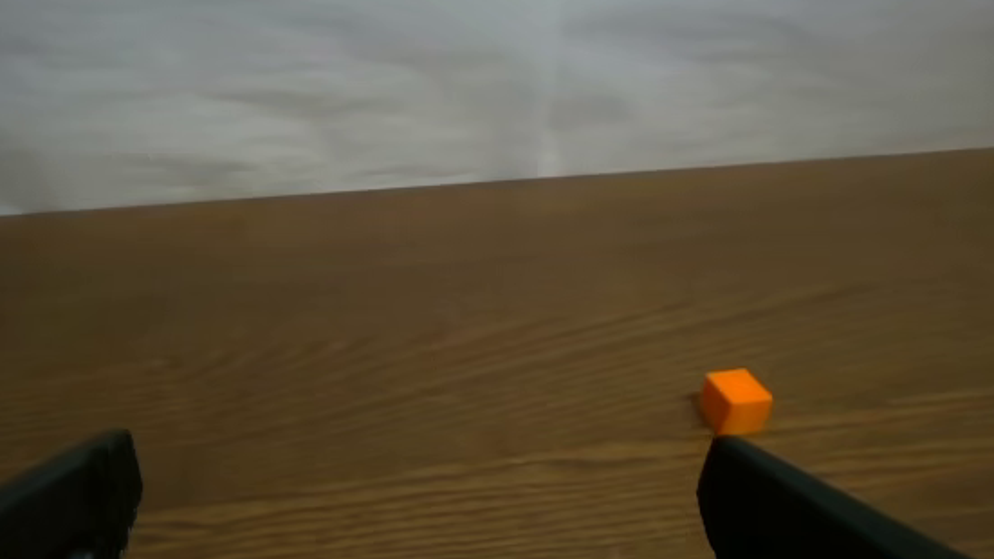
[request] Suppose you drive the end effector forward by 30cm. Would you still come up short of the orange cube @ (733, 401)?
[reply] No
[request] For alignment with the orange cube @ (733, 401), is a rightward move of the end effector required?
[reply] Yes
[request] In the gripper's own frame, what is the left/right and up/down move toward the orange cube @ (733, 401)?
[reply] 16.5cm right, 14.1cm down
